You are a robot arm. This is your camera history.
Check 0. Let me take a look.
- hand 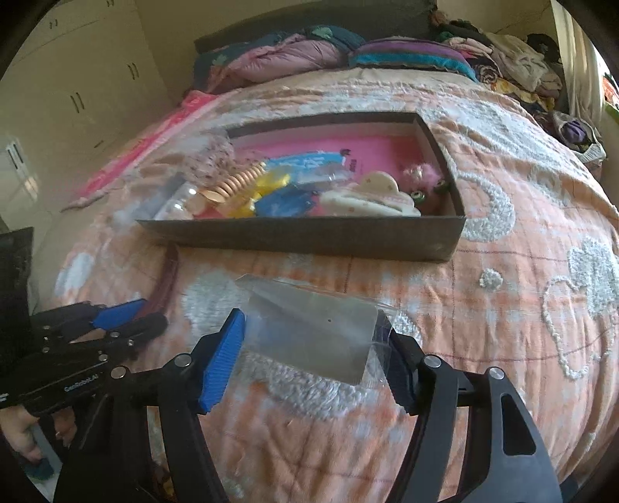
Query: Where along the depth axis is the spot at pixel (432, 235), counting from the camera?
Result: 14cm
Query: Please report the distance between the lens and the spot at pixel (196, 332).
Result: 16cm
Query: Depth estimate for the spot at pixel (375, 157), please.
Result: 25cm
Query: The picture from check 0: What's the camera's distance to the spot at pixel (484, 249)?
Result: 14cm
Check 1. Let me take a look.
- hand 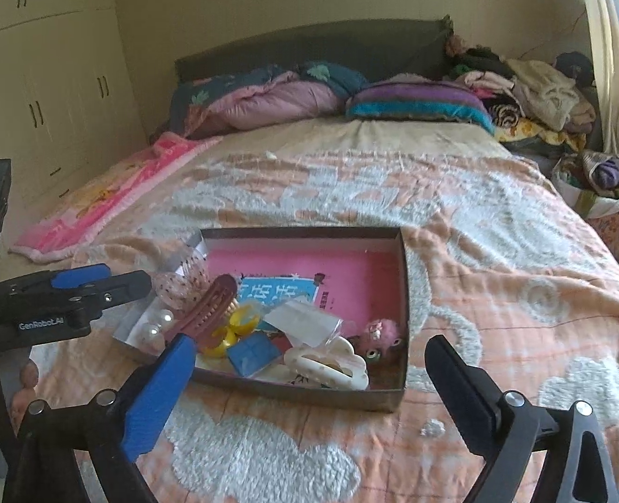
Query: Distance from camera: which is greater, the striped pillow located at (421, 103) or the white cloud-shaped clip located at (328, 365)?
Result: The striped pillow
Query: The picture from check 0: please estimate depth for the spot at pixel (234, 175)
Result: 24cm
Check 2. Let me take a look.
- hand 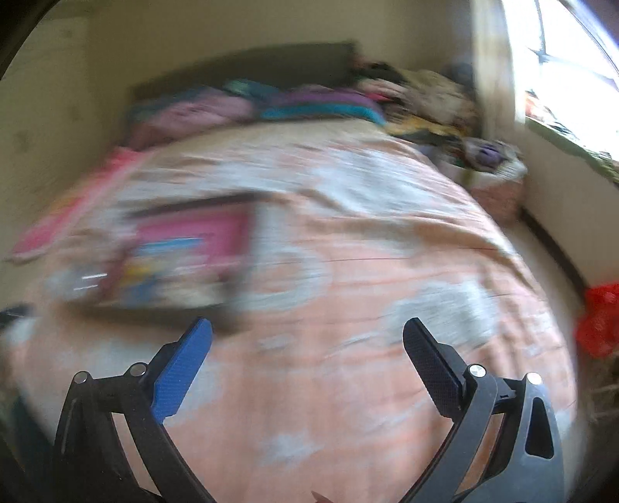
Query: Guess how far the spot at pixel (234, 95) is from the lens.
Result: 106cm
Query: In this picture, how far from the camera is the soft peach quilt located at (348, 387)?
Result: 17cm
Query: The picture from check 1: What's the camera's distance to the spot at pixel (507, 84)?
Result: 108cm
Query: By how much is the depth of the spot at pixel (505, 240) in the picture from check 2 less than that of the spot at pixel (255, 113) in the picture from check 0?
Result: 22cm
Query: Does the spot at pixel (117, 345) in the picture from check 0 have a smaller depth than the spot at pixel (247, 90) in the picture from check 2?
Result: Yes
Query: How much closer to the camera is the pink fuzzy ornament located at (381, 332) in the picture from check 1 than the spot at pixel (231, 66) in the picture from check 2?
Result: 123cm
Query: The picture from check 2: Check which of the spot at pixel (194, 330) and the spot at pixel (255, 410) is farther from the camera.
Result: The spot at pixel (255, 410)
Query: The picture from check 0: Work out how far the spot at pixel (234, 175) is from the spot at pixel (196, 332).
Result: 17cm
